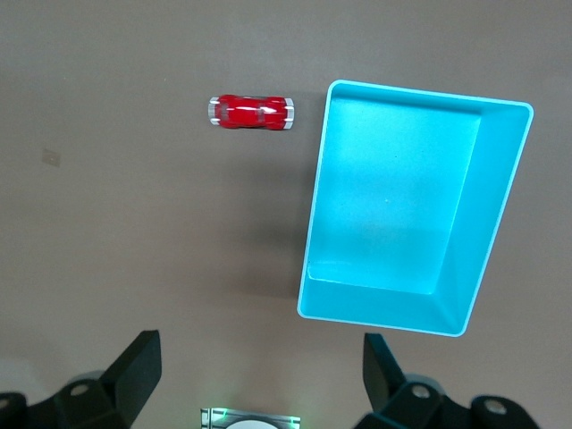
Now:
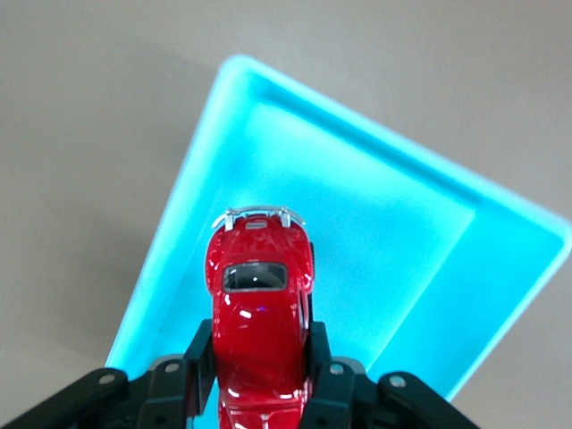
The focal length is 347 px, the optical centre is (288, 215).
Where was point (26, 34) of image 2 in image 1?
[191, 112]
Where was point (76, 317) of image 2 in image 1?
[256, 271]
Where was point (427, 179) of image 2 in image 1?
[444, 108]
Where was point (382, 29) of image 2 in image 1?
[388, 34]
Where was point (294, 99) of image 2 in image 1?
[357, 91]
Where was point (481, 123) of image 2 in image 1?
[464, 65]
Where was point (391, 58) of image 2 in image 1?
[399, 48]
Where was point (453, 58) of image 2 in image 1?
[435, 34]
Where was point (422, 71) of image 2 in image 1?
[419, 49]
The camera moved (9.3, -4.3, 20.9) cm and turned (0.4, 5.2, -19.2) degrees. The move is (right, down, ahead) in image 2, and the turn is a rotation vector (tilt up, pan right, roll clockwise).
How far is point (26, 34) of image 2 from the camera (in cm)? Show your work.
In image 1: (191, 112)
Lens distortion: small
Corrected for the turn = (191, 112) rotated by (-0.4, -5.2, 19.2) degrees = (197, 80)
Disparity in x = 197 - 26 = 171 px
Pixels from centre = 197 - 288 = -91 px
Depth = (focal length * move right - pixels from centre * move ahead) / disparity = (347 * 9.3 - (-91) * 20.9) / 171 = (3227.1 - (-1901.9)) / 171 = 5129 / 171 = 30.0 cm
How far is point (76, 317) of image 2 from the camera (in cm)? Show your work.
In image 1: (256, 271)
Lens distortion: small
Corrected for the turn = (256, 271) rotated by (-0.4, -5.2, 19.2) degrees = (207, 255)
Disparity in x = 207 - 76 = 131 px
Pixels from centre = 207 - 288 = -81 px
Depth = (focal length * move right - pixels from centre * move ahead) / disparity = (347 * 9.3 - (-81) * 20.9) / 131 = (3227.1 - (-1692.9)) / 131 = 4920 / 131 = 37.6 cm
